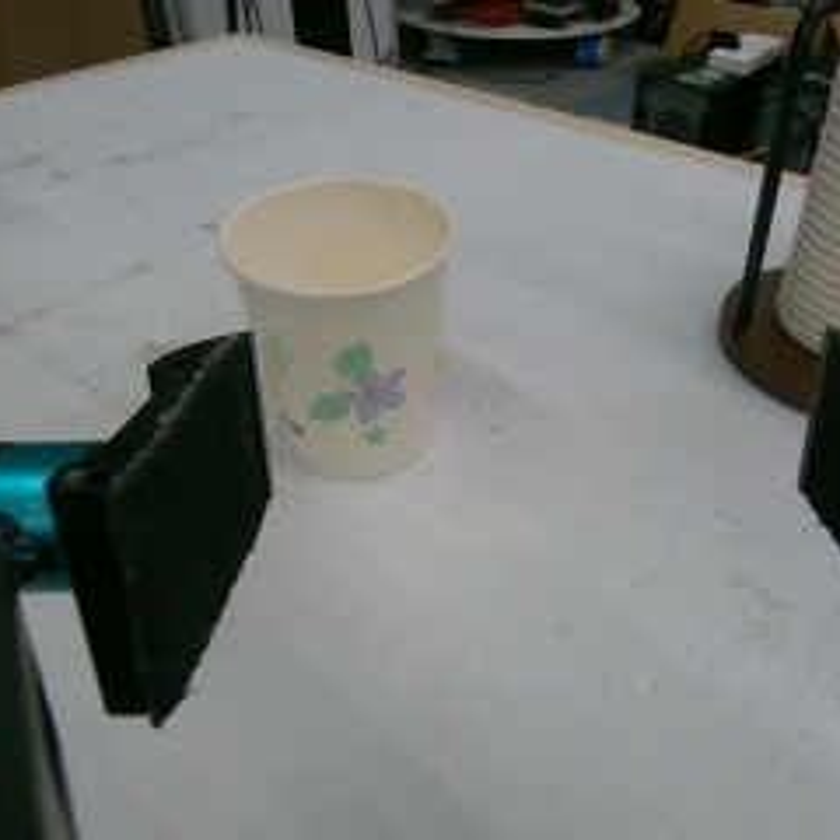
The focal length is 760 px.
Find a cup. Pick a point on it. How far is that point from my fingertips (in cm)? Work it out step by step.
Where the fingertips would meet: pixel (535, 463), depth ≈ 11.2 cm
Cup: pixel (341, 323), depth ≈ 21.2 cm
Forward = object depth - fingertip depth = 21.2 - 11.2 = 10.0 cm
Right of the fingertips ≈ -4.6 cm
Down from the fingertips ≈ -3.3 cm
Distance = √(forward² + right² + down²) = √(10.0² + (-4.6)² + (-3.3)²) = 11.5 cm
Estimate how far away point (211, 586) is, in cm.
8.7
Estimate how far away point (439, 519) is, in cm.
24.7
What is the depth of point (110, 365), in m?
0.311
